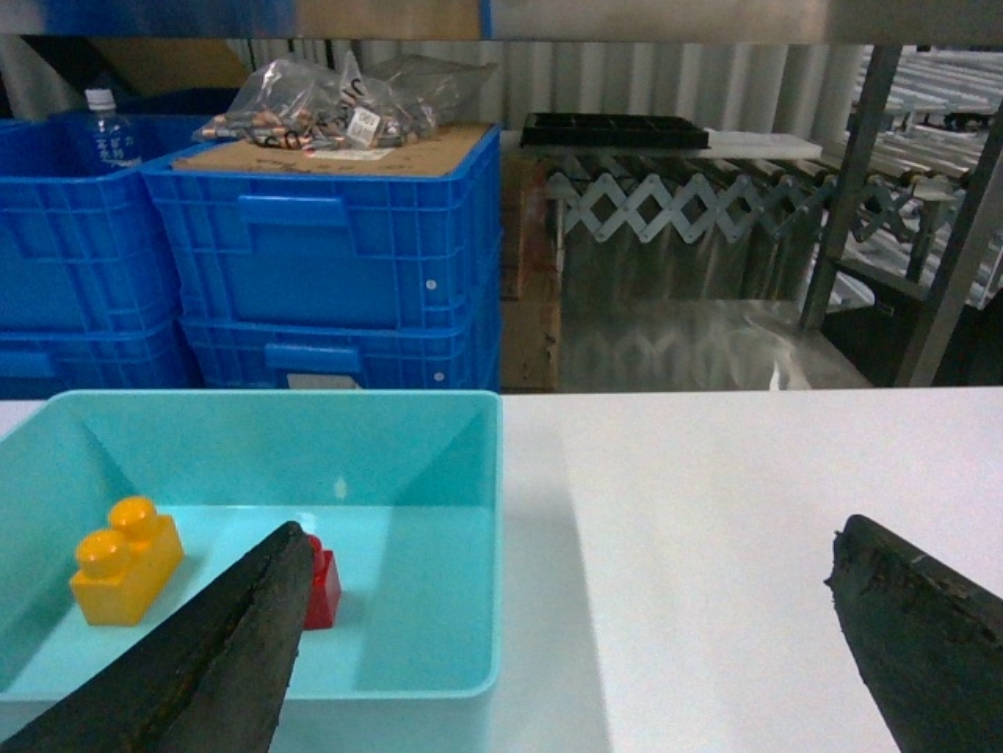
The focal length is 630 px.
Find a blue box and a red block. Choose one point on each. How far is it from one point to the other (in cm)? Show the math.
Blue box: at (361, 251), depth ~ 63.1 cm
Red block: at (325, 592), depth ~ 37.7 cm
Gap in the image plane ~ 26.3 cm
Depth gap = 63.1 - 37.7 = 25.4 cm
Distance = sqrt(gap in the image plane**2 + depth gap**2) = sqrt(26.3**2 + 25.4**2) = 36.6 cm
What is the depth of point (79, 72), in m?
1.33
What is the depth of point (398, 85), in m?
0.84
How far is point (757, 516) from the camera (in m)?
0.50
